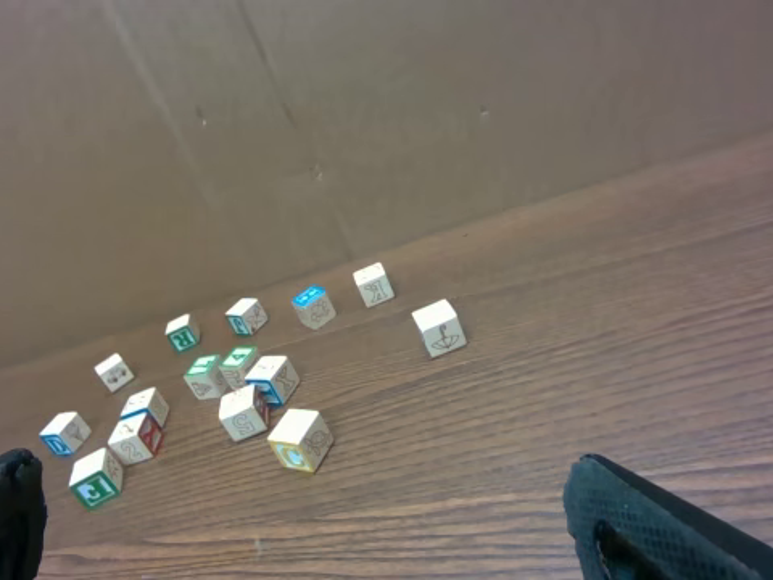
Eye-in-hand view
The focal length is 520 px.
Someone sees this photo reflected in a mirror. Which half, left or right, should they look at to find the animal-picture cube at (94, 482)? right
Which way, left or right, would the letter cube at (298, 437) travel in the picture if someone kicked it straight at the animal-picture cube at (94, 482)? left
